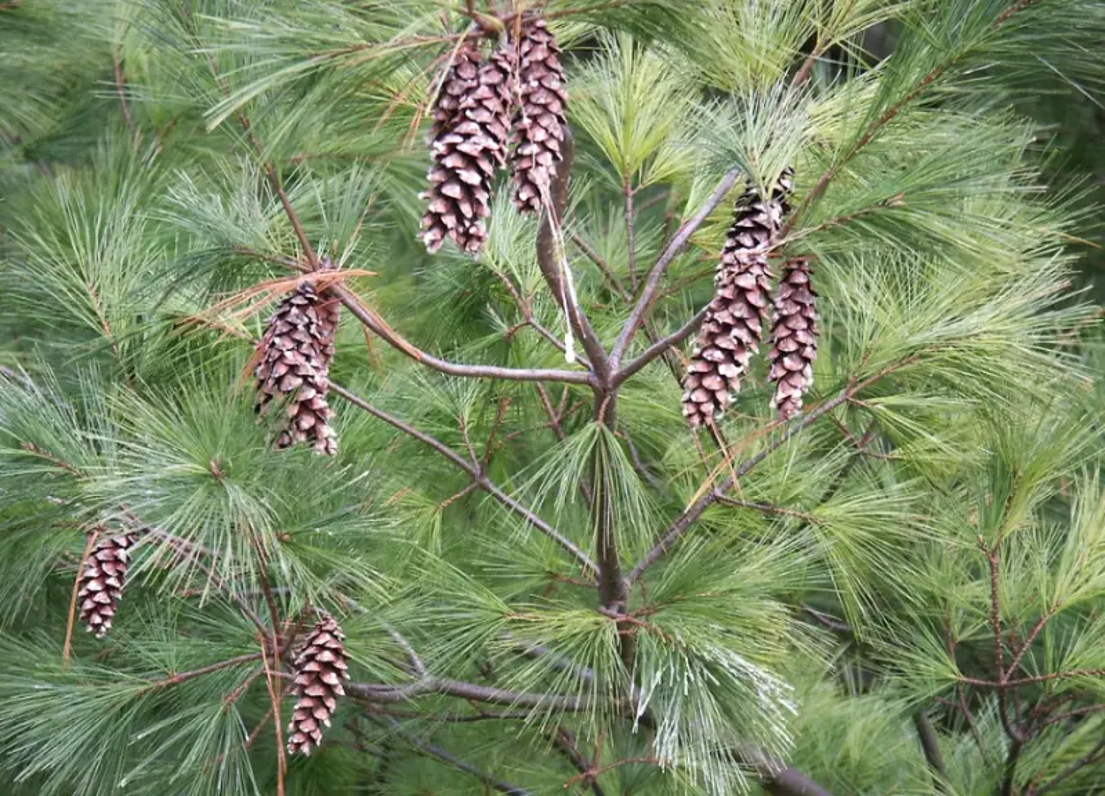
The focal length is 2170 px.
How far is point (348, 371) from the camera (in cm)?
151.3
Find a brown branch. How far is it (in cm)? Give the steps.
Position in the image: (750, 466)
Edge pixels: (629, 576), (919, 353)
Apparent size = √((919 − 629)² + (576 − 353)²) = 366 px
Physical size ≈ 21.9 cm
Distance from the camera = focal length × physical size ÷ apparent size = 2170 × 21.9 ÷ 366 = 129.8 cm
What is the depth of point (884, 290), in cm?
130.4
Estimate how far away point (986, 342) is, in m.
1.219
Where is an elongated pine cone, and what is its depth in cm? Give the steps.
Position in the image: (735, 304)
Edge pixels: (699, 426), (788, 169)
Apparent size = √((788 − 699)² + (426 − 169)²) = 272 px
Physical size ≈ 14.2 cm
Distance from the camera = focal length × physical size ÷ apparent size = 2170 × 14.2 ÷ 272 = 113.3 cm
